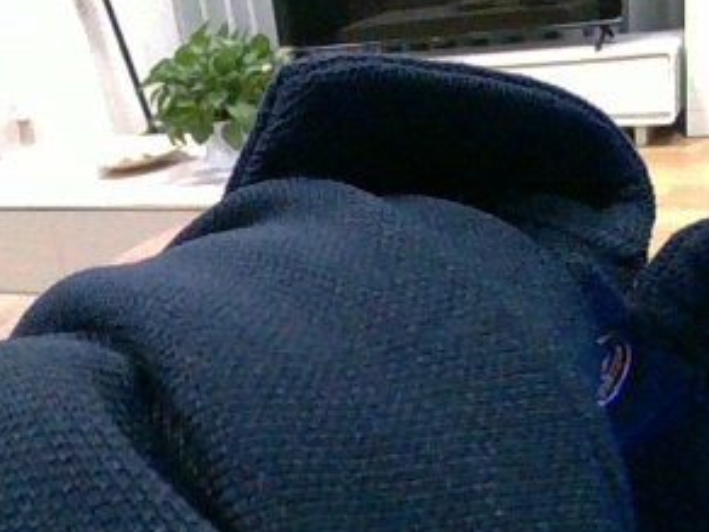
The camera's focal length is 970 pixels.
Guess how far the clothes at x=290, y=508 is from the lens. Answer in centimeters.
It's roughly 6.0 centimeters from the lens.

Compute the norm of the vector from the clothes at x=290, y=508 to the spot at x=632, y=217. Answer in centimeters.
Approximately 6.8 centimeters.

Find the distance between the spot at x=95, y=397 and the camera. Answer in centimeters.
Estimated at 6.4 centimeters.

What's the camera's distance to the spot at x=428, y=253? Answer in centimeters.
Close to 7.8 centimeters.

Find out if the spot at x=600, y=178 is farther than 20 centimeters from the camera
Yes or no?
No

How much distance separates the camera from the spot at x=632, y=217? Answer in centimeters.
Roughly 11.5 centimeters from the viewpoint.

